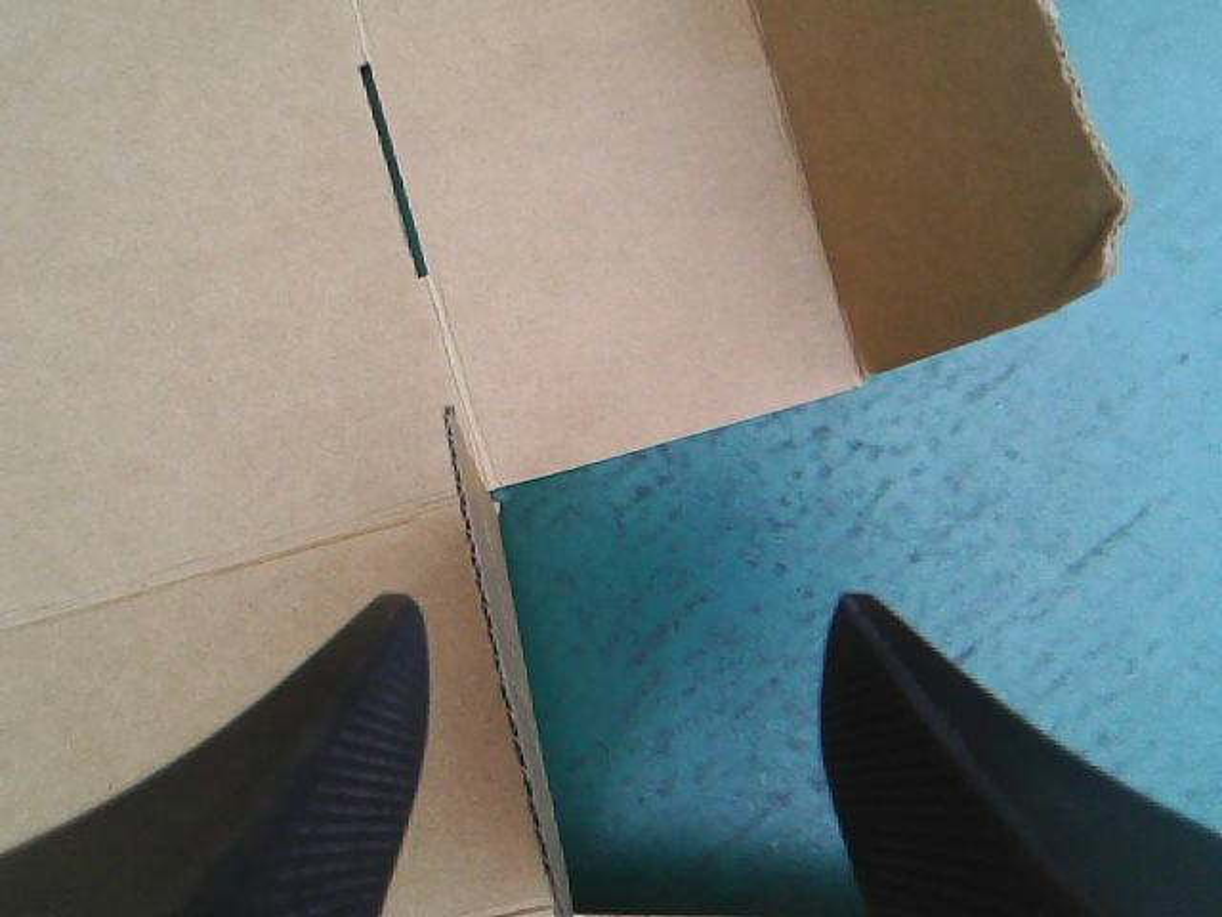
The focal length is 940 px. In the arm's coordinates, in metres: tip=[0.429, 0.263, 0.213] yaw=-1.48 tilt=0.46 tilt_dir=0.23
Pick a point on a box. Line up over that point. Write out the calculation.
Box: at (694, 214)
Spot straight below the gripper: (643, 580)
Error right in the picture ≈ 0.012 m
Error up in the picture ≈ 0.094 m
Picture right, in the arm's axes = (cos(yaw), sin(yaw)) = (cos(-1.48), sin(-1.48)) = (0.091, -0.996)
Picture up, in the arm's axes = (-sin(yaw), cos(yaw)) = (0.996, 0.091)
Move = error right * picture right + error up * picture up = 0.012 * (0.091, -0.996) + 0.094 * (0.996, 0.091) = (0.095, -0.003) m
Goal = tip + move = (0.429, 0.263) + (0.095, -0.003) = (0.524, 0.260) m
Distance to move = sqrt(0.095^2 + (-0.003)^2) = 0.095 m
Already lined up (within 0.02 m)? 0.095 >= 0.02, so no
